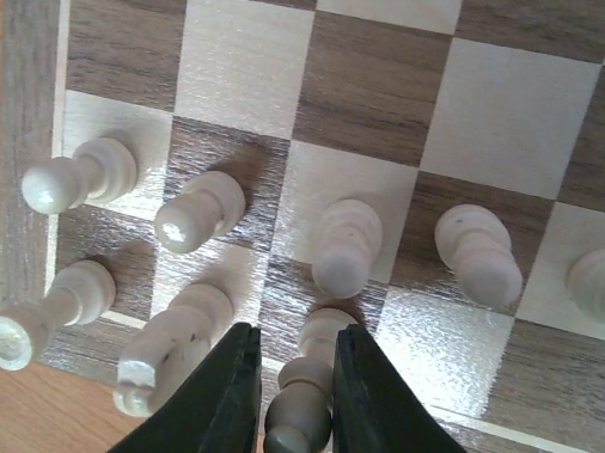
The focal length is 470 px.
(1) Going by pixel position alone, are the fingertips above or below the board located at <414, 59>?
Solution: Below.
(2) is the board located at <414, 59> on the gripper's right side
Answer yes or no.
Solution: Yes.
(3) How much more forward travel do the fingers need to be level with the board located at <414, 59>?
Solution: 3.4 cm.
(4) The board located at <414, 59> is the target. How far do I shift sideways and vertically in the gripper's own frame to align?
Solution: 2.4 cm right, then 5.0 cm up.
